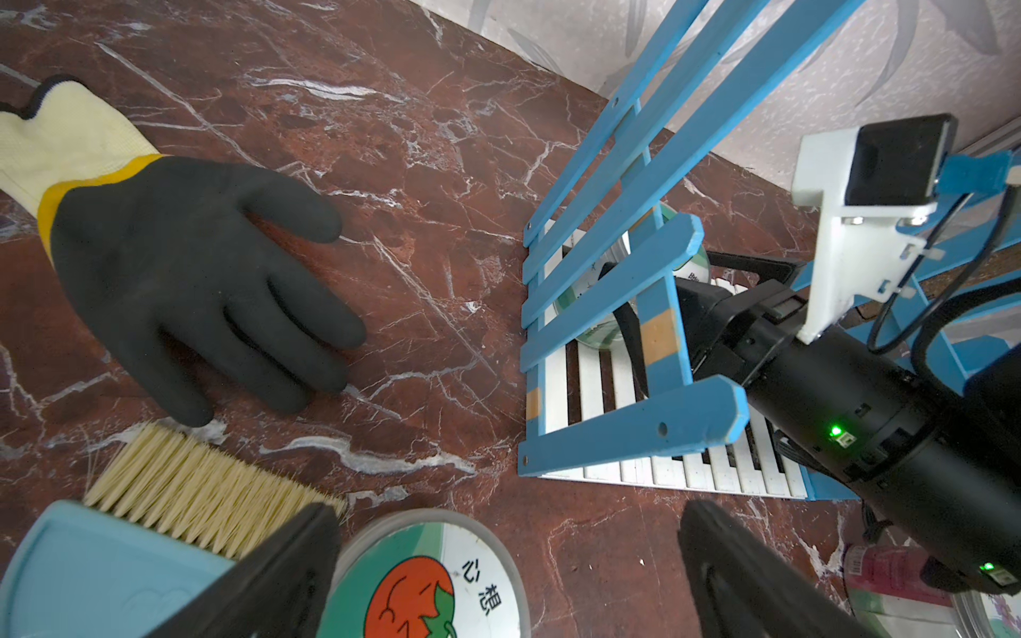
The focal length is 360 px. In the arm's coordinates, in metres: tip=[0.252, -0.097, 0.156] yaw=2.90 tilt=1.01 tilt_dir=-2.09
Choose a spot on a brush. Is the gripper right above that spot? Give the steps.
Brush: pixel (172, 484)
Where the gripper would land: (447, 519)
Gap right in the picture ~ -0.118 m
Gap up in the picture ~ 0.015 m
Picture right, in the arm's axes = (cos(yaw), sin(yaw)) = (cos(2.90), sin(2.90)) = (-0.971, 0.239)
Picture up, in the arm's axes = (-sin(yaw), cos(yaw)) = (-0.239, -0.971)
Move = gap right * picture right + gap up * picture up = -0.118 * (-0.971, 0.239) + 0.015 * (-0.239, -0.971) = (0.111, -0.043) m
Target = tip + move = (0.252, -0.097) + (0.111, -0.043) = (0.363, -0.140) m
Distance to move = sqrt(0.111**2 + (-0.043)**2) = 0.119 m
Lined up (within 0.02 m)? 0.119 >= 0.02, so no
